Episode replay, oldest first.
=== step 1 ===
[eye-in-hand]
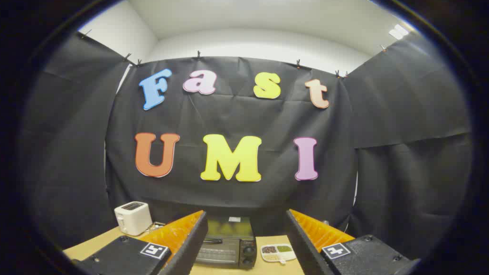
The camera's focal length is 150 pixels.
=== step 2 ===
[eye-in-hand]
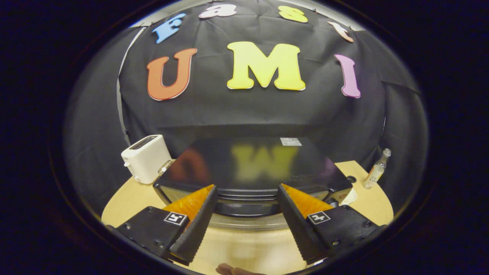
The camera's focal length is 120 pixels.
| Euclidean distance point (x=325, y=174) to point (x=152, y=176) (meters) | 0.567 |
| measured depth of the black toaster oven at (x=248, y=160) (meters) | 0.224 |
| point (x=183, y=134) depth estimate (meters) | 0.551 |
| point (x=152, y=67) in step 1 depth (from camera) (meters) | 0.991 |
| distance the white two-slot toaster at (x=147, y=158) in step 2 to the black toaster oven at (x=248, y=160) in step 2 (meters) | 0.415 |
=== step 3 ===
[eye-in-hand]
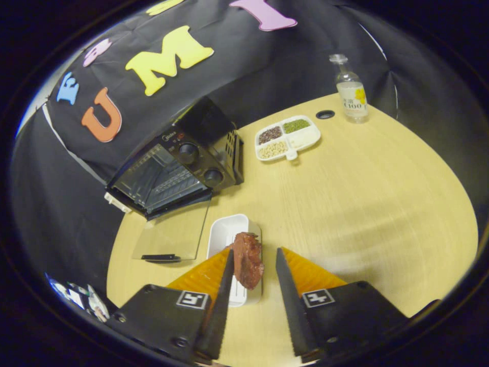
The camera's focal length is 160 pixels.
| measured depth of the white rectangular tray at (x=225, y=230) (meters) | 0.266 |
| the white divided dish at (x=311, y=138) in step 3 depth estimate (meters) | 0.343 |
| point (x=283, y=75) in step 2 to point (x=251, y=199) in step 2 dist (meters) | 0.547 |
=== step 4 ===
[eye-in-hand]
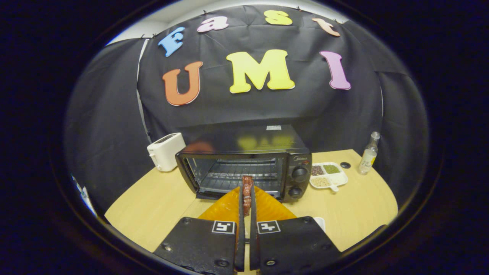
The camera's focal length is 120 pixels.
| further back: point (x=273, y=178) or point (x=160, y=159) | point (x=160, y=159) |
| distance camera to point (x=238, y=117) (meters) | 0.664 |
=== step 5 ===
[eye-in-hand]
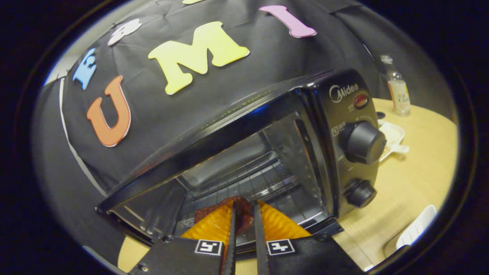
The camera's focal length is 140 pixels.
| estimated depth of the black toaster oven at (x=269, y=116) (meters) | 0.081 |
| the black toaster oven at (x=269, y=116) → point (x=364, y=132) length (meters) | 0.071 |
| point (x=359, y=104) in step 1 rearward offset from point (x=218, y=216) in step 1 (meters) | 0.128 |
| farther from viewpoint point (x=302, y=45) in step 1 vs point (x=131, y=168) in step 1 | point (x=302, y=45) in step 1 |
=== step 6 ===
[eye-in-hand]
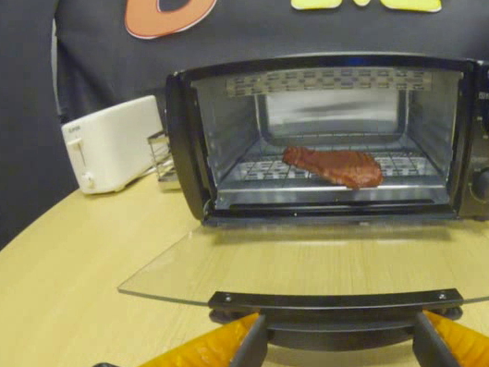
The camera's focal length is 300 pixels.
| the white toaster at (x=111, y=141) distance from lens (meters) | 0.509 |
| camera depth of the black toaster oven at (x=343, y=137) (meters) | 0.459 |
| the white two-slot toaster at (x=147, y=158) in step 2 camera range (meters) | 0.350 |
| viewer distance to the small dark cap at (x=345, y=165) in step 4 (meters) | 0.411 |
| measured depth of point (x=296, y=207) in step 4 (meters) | 0.281 |
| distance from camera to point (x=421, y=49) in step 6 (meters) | 0.520 |
